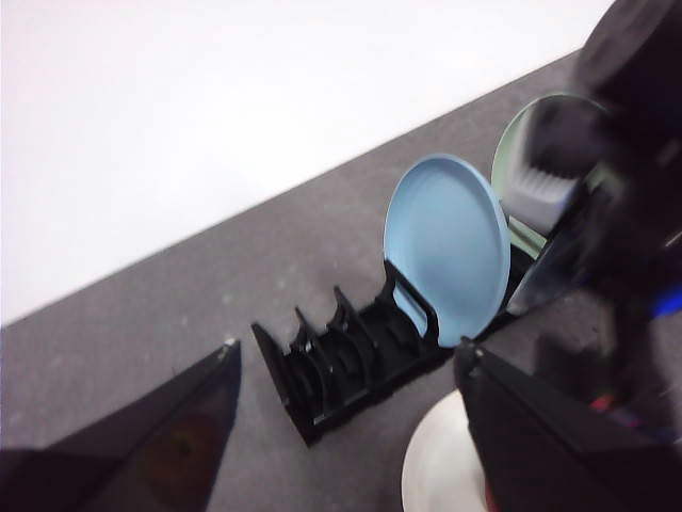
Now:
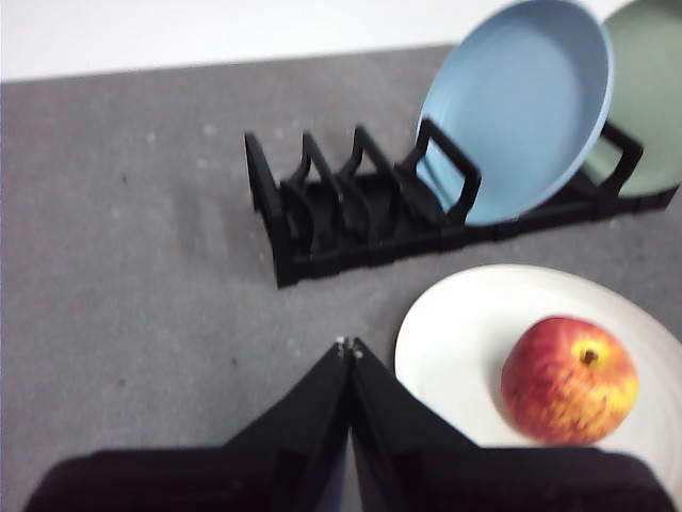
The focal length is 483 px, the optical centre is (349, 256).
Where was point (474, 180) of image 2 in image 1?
[433, 316]
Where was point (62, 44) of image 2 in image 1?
[95, 256]
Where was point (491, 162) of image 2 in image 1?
[447, 289]
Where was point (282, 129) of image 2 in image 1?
[283, 279]
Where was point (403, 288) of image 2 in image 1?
[404, 418]
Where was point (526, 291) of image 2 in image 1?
hidden
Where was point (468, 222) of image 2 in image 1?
[441, 344]
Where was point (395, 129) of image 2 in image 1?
[372, 248]
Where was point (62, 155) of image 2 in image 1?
[122, 362]
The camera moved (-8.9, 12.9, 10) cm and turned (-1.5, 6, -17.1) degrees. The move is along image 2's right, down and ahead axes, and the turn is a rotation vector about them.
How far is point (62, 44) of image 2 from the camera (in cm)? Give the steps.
In image 1: (95, 256)
Lens distortion: small
With the camera's turn undone = (95, 256) rotated by (1.5, -6, 17.1) degrees = (41, 156)
Shift in y = 156 - 44 = 112 px
Pixels from centre = 156 - 256 = -100 px
Depth = (focal length × move down - pixels from centre × move ahead) / shift = (483 × 12.9 - (-100) × 10) / 112 = (6230.7 - (-1000)) / 112 = 7230.7 / 112 = 64.6 cm
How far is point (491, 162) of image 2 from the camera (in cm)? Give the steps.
In image 1: (447, 289)
Lens distortion: small
With the camera's turn undone = (447, 289) rotated by (1.5, -6, 17.1) degrees = (384, 296)
Shift in y = 296 - 162 = 134 px
Pixels from centre = 296 - 256 = 40 px
Depth = (focal length × move down - pixels from centre × move ahead) / shift = (483 × 12.9 - 40 × 10) / 134 = (6230.7 - 400) / 134 = 5830.7 / 134 = 43.5 cm
